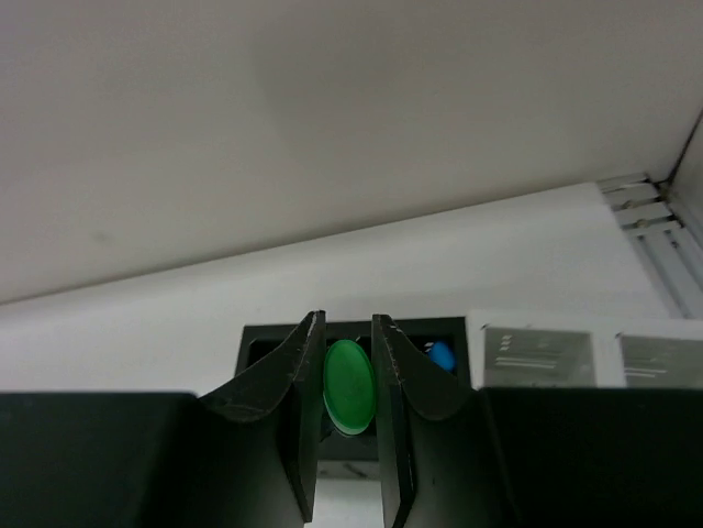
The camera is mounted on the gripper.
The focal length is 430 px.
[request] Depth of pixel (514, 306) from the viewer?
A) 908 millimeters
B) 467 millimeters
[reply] B
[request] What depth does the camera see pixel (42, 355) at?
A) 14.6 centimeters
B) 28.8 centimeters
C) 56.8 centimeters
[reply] C
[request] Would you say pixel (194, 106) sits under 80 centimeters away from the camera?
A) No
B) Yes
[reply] B
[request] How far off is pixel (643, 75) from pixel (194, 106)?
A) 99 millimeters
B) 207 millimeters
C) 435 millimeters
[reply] C
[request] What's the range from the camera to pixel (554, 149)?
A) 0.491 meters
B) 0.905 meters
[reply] A
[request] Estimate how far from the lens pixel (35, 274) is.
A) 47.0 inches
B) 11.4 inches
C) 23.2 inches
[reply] C
